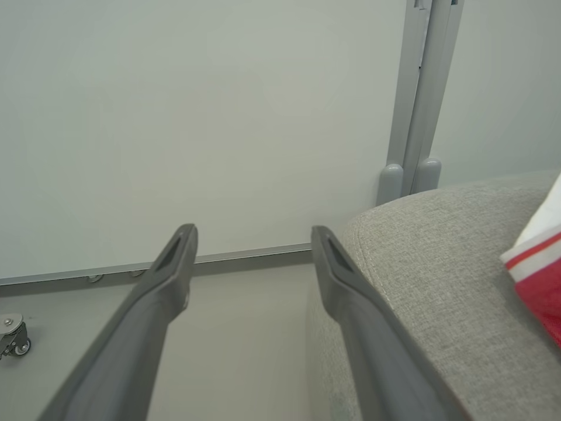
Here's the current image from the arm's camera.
pixel <482, 160> distance from viewpoint (centimetres): 53.8
farther from lens, pixel <75, 354> or pixel <115, 286>: pixel <115, 286>
range to pixel <252, 297> (centimetres): 58.6
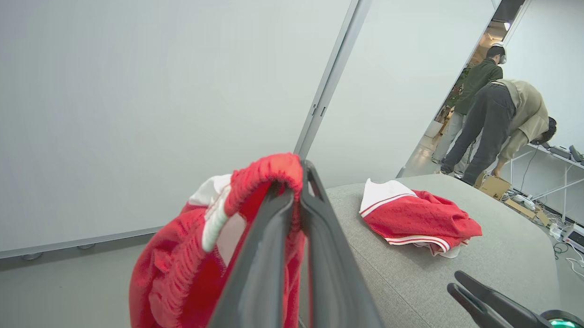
pixel <481, 274> distance from viewpoint (centimetres): 44.3
farther from lens, pixel <180, 118> or pixel <526, 50>: pixel <526, 50>
range to pixel <123, 65> (centimetres): 39.2
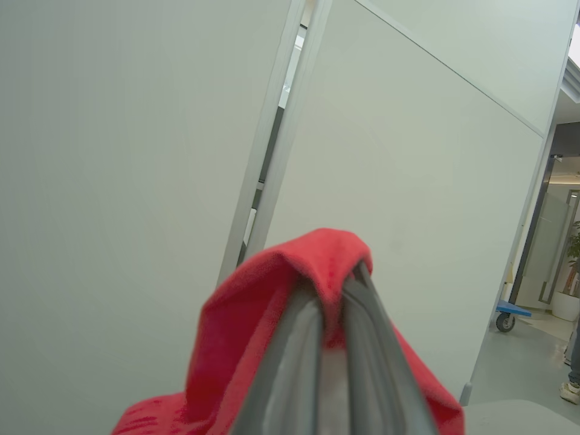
pixel <516, 57> distance from viewpoint (centimetres): 90.1
farther from lens, pixel <544, 357> or pixel <32, 52>: pixel <544, 357>
range to pixel <74, 184> (centimetres): 55.5
